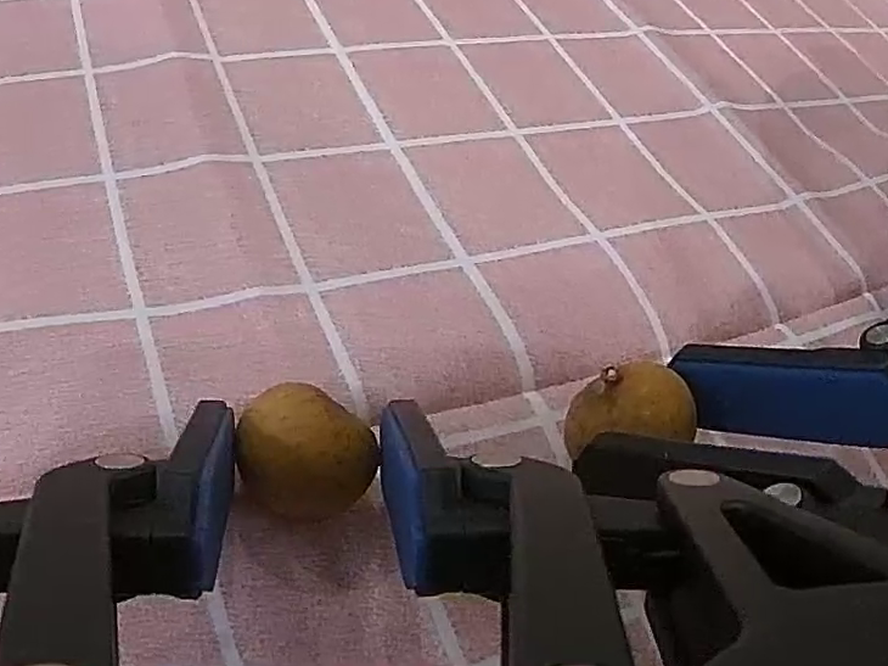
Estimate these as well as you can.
Q1. Would the yellow-green fruit at [309, 458] be too wide for fingers opened to 0.55 in? (Y/N)
A1. Y

Q2. which way would the yellow-green fruit at [309, 458] have to go, left or right, to be in the middle of the frame horizontally?
A2. right

